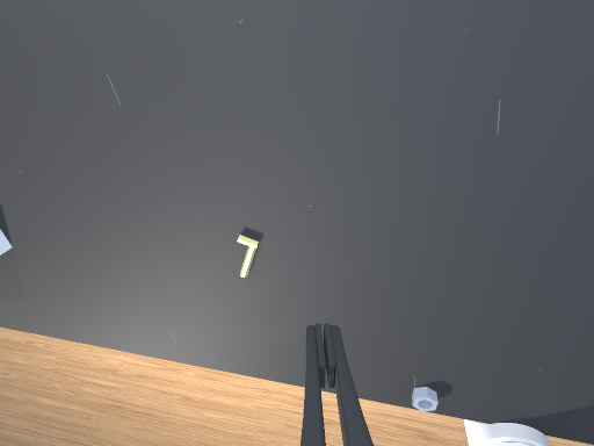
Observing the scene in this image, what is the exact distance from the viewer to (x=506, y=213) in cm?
29.0

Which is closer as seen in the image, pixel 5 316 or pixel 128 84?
pixel 128 84

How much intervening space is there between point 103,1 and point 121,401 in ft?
8.709

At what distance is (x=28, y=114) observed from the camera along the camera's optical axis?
13.10 inches

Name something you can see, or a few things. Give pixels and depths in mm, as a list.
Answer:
- nut (425, 398): 408 mm
- hex key (248, 254): 358 mm

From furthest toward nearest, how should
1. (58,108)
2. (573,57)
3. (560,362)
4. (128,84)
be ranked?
1. (560,362)
2. (58,108)
3. (128,84)
4. (573,57)

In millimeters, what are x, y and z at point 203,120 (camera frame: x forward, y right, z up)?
(301, -79, 87)

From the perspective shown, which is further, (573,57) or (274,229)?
(274,229)

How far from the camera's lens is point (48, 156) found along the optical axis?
35.3cm

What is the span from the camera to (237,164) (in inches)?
12.44

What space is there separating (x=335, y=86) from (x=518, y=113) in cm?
13.1

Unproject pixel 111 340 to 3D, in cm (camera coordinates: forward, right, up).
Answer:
(49.8, -26.0, -16.6)

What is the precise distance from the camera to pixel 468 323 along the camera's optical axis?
0.356 meters

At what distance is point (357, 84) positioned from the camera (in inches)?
10.32

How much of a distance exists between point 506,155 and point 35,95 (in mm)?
404

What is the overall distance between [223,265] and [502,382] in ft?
1.090

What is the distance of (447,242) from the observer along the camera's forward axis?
0.314m

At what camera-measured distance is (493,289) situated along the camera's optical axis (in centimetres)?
33.0
